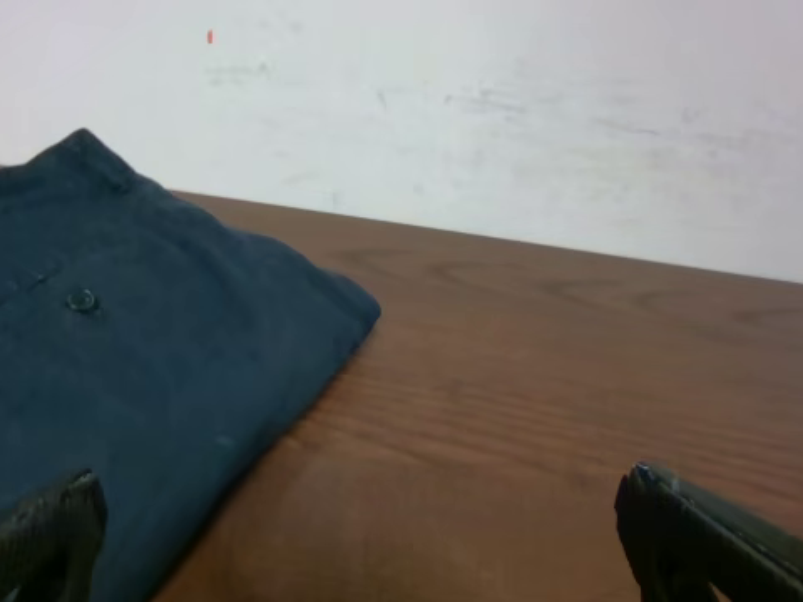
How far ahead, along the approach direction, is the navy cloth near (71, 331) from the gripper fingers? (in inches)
Roughly 5.9 in
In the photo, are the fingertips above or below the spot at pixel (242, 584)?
Above
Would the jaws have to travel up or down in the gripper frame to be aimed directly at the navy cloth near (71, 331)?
Down
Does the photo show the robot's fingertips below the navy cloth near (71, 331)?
Yes
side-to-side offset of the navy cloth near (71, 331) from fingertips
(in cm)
Left 13.6 cm
